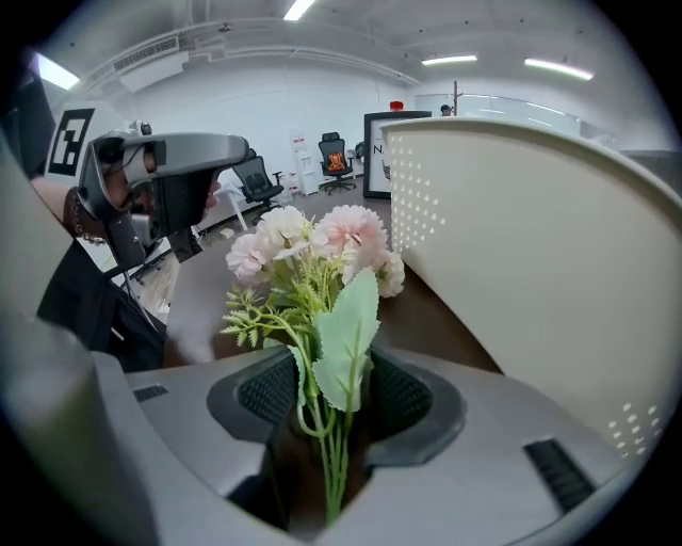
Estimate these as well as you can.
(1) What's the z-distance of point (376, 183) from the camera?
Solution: 363 mm
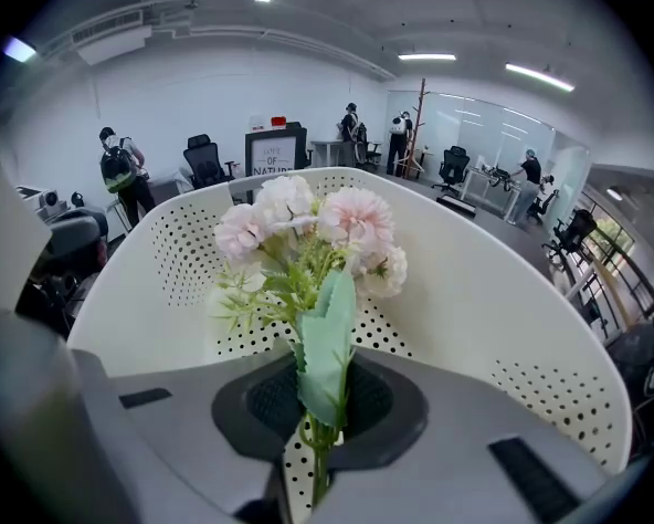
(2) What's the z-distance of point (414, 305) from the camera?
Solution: 157 mm
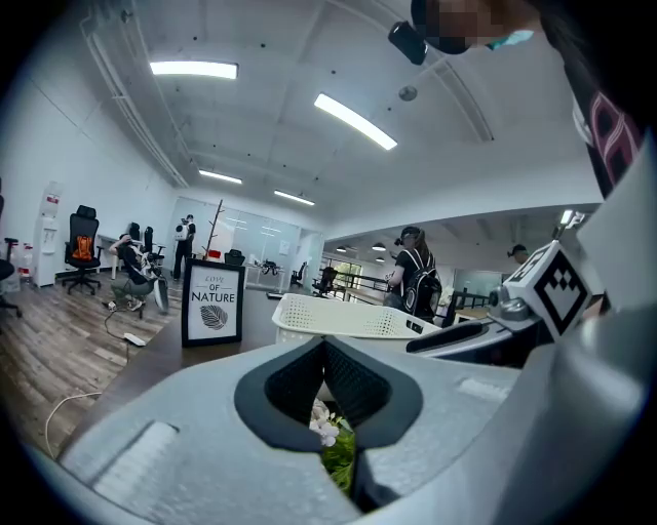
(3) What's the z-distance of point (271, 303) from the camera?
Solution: 812 mm
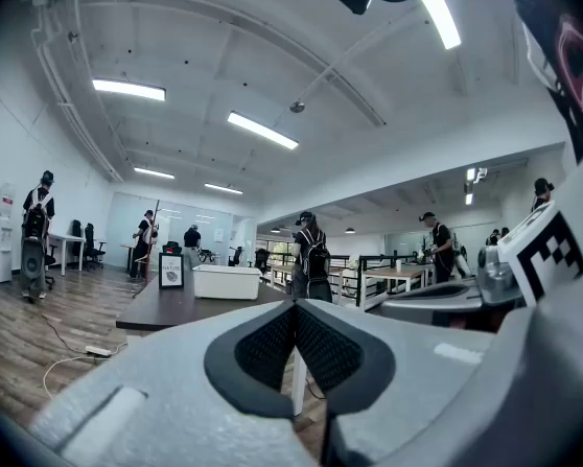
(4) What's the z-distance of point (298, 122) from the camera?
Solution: 2922 mm
